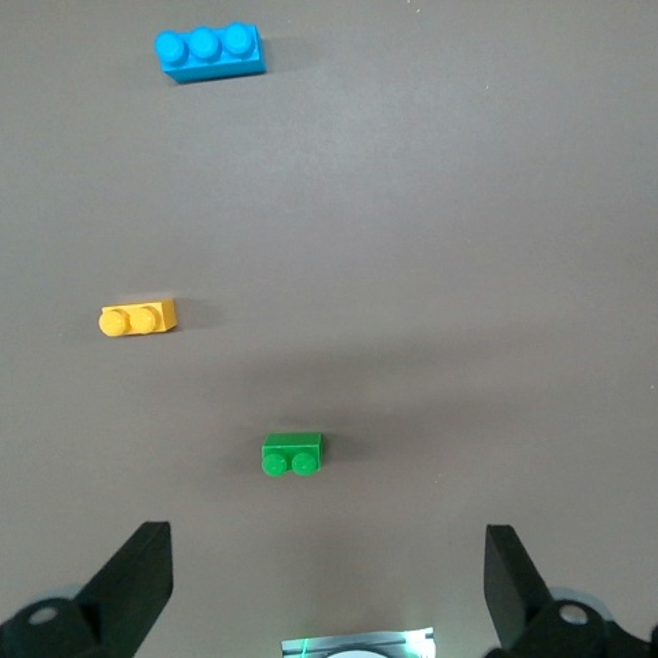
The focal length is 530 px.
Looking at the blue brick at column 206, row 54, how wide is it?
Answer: Approximately 46 mm.
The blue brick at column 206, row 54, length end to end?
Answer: Approximately 96 mm.
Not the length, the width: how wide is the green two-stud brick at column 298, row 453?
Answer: Approximately 42 mm.
